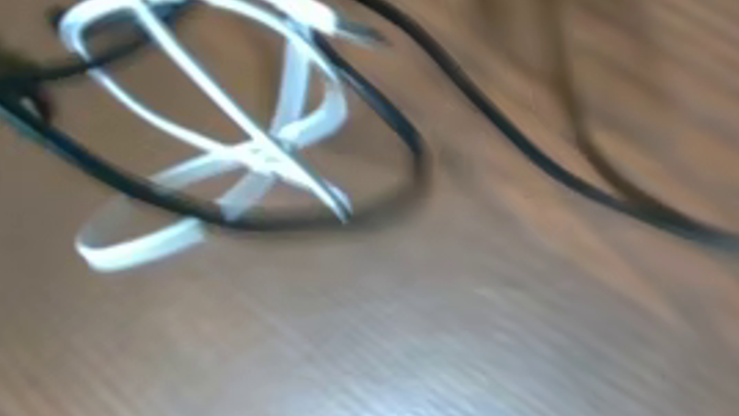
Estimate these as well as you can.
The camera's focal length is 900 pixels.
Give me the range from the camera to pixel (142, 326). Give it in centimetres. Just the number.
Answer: 36.2
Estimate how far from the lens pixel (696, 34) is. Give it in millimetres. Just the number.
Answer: 288
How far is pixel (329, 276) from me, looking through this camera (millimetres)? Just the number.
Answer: 331
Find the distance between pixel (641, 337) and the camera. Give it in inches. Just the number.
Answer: 11.2
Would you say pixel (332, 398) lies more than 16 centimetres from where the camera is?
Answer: yes
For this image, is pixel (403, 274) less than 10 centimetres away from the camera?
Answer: no
